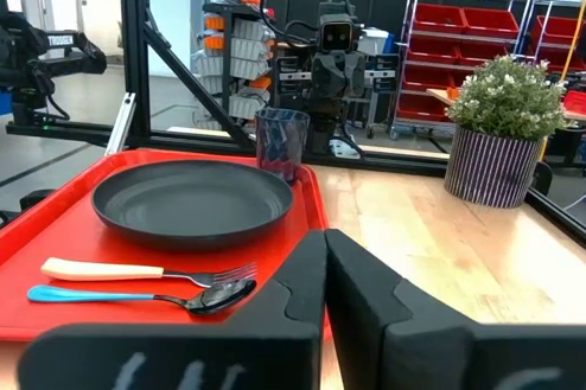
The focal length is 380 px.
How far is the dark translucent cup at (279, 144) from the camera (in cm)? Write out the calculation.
True size ≈ 7.4 cm
Opposite edges: (256, 141), (303, 149)
Size in the image = √((303 − 256)² + (149 − 141)²) = 48 px
Distance = focal length × true size / size in the image = 380 × 7.4 / 48 = 58.6 cm
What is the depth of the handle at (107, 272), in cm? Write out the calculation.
True size ≈ 10.7 cm
Opposite edges: (42, 267), (159, 277)
Size in the image = √((159 − 42)² + (277 − 267)²) = 117 px
Distance = focal length × true size / size in the image = 380 × 10.7 / 117 = 34.8 cm
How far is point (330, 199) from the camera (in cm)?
58.5
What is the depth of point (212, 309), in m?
0.32
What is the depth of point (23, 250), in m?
0.39
